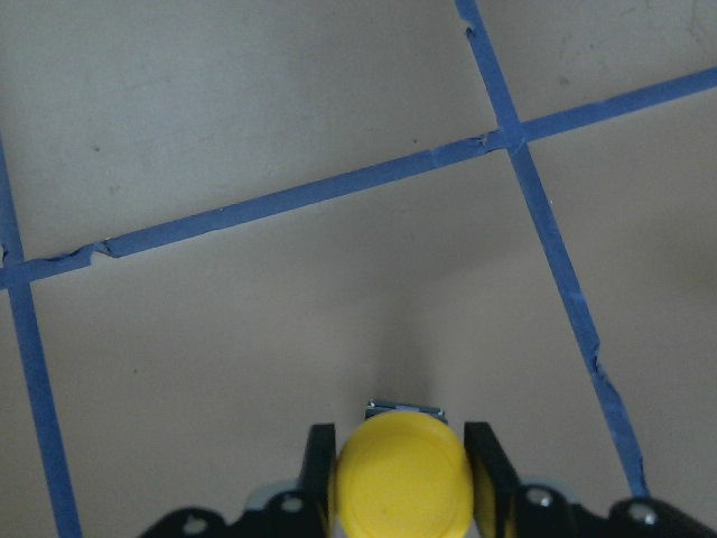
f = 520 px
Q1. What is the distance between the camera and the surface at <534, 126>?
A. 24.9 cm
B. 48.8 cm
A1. A

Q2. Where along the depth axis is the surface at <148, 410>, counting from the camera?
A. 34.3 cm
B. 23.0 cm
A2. B

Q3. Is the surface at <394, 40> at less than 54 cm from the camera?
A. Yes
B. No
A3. A

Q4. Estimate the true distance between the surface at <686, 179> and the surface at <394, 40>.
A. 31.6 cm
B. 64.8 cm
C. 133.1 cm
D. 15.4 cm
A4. D

